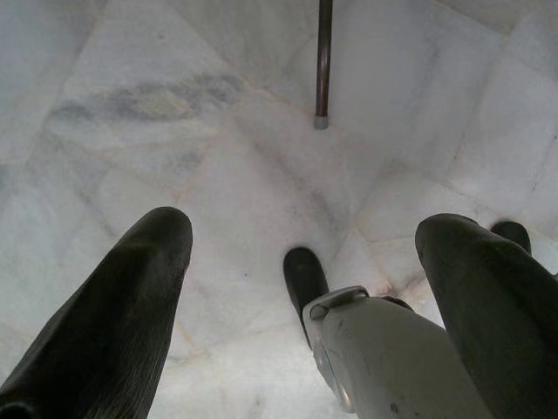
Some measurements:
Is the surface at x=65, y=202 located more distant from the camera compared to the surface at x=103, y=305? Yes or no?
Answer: yes
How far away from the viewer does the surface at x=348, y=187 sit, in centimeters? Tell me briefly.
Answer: The depth is 61.3 centimetres.
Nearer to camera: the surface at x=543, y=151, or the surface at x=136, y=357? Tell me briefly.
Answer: The surface at x=136, y=357 is the nearer one.
